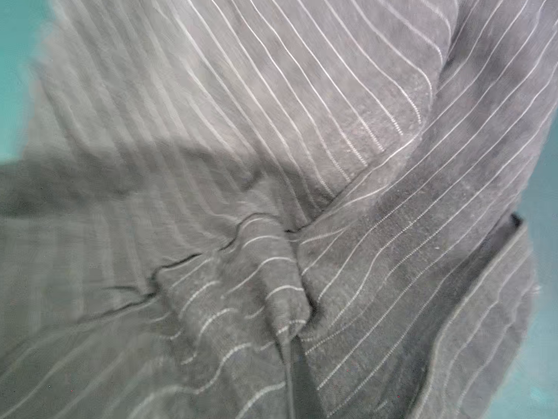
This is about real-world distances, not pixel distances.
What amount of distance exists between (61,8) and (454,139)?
0.965 feet

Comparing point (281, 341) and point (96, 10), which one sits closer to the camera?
point (281, 341)

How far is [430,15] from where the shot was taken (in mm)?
150

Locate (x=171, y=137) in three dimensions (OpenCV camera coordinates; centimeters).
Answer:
(-7.5, -4.7, 17.8)

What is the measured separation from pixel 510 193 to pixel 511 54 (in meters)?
0.076

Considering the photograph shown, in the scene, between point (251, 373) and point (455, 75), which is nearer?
point (251, 373)

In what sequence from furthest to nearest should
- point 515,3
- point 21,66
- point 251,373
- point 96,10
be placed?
point 21,66
point 96,10
point 515,3
point 251,373

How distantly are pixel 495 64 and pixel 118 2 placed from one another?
0.829 ft

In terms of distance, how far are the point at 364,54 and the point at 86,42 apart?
20.1 centimetres

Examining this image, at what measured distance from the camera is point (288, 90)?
0.162 metres

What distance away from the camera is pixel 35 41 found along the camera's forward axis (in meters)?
0.210

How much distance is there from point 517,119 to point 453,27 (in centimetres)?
6.4

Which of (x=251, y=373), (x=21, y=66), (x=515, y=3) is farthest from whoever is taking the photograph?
(x=21, y=66)

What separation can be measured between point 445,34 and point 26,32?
322mm

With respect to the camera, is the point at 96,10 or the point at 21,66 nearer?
the point at 96,10

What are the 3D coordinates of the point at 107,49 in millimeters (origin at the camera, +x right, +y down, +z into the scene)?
(-127, -111, 185)

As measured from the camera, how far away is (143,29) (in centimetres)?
17.8

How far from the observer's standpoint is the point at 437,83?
5.99 inches

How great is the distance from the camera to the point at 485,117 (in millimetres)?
157

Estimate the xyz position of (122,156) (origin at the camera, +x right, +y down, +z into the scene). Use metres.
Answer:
(-0.114, -0.036, 0.184)

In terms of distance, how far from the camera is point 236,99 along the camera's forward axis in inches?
6.67

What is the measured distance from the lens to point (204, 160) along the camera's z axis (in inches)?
6.86

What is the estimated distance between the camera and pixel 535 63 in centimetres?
15.0
